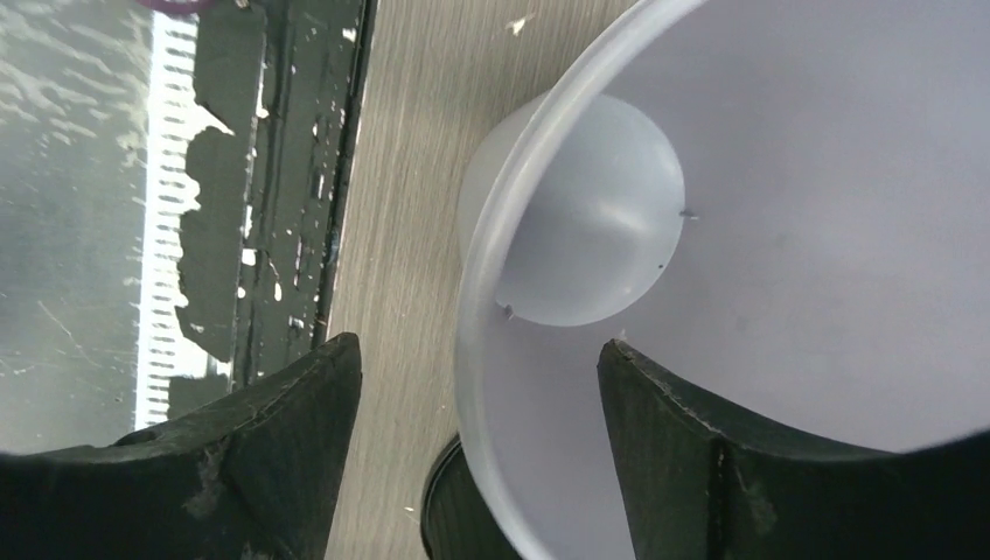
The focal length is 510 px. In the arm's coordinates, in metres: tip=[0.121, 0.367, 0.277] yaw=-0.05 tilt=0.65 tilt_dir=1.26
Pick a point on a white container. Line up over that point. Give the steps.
White container: at (813, 308)
Where the gripper would land: (420, 228)
Gap right in the picture ≈ 0.220 m
Gap up in the picture ≈ -0.032 m
Picture right, in the arm's axes = (cos(yaw), sin(yaw)) = (cos(-0.05), sin(-0.05)) = (0.999, -0.050)
Picture up, in the arm's axes = (-sin(yaw), cos(yaw)) = (0.050, 0.999)
Move = gap right · picture right + gap up · picture up = 0.220 · (0.999, -0.050) + (-0.032) · (0.050, 0.999) = (0.218, -0.043) m
Goal = tip + move = (0.121, 0.367) + (0.218, -0.043) = (0.339, 0.324) m
Length of the move = √(0.218² + (-0.043)²) = 0.222 m
Already lined up (within 0.02 m)? 0.222 ≥ 0.02, so no
